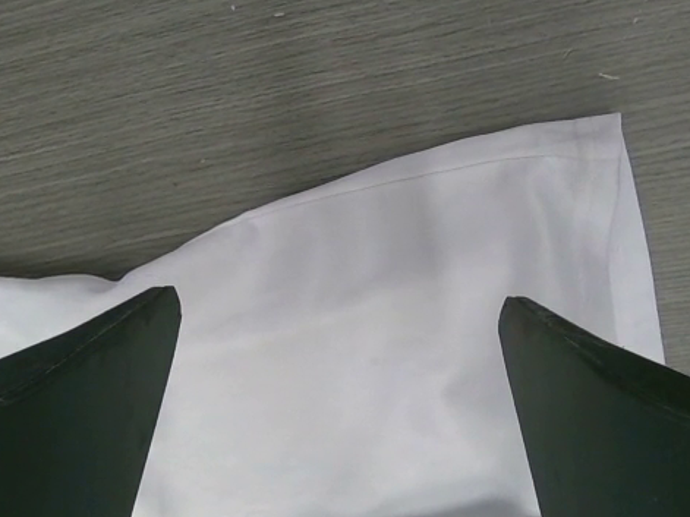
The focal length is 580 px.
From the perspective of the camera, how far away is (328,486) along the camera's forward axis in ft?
0.917

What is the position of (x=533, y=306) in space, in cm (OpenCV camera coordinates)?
(4.3, 1.1, 13.0)

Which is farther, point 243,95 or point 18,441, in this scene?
point 243,95

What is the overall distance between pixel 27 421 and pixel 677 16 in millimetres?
260

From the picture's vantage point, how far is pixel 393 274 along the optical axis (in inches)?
10.21

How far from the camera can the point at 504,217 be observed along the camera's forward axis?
24.7cm

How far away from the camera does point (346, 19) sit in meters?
0.246

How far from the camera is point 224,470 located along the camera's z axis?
0.286 metres

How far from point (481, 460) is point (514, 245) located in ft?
0.331

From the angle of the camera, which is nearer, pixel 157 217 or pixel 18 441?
pixel 18 441

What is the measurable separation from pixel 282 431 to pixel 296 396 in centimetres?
2.0

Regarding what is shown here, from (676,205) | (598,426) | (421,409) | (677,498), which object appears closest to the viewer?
(677,498)

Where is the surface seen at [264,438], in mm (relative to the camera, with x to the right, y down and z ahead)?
(-39, 87, 281)

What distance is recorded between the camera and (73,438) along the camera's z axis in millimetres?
95

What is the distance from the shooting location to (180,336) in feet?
0.916

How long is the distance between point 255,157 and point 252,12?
0.064m

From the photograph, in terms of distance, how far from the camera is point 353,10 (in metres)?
0.245

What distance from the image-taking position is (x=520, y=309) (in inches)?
5.26

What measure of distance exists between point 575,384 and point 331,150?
17.6cm

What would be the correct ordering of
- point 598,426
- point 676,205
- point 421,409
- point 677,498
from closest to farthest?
point 677,498
point 598,426
point 676,205
point 421,409

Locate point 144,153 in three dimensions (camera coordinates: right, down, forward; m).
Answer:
(-0.095, -0.050, 0.269)
